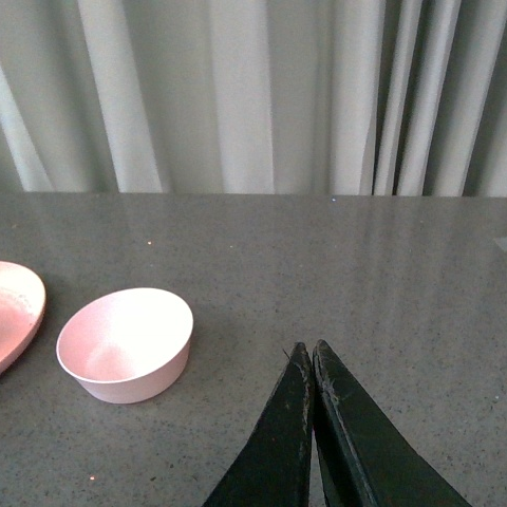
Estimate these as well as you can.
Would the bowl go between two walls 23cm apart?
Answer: yes
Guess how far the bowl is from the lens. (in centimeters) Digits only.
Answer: 42.5
